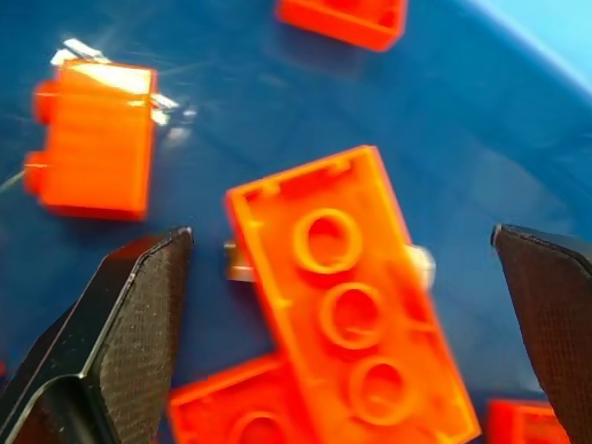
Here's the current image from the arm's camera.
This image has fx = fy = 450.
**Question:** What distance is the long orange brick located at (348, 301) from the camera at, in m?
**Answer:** 0.089 meters, roughly.

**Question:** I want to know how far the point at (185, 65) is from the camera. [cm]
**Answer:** About 11.8 centimeters from the camera.

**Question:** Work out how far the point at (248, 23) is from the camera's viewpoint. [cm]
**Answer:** Close to 12.4 centimeters.

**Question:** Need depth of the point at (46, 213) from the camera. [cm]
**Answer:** Its depth is about 10.2 centimeters.

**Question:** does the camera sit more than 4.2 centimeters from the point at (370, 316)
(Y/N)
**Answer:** Y

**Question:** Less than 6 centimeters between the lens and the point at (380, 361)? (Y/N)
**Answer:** N

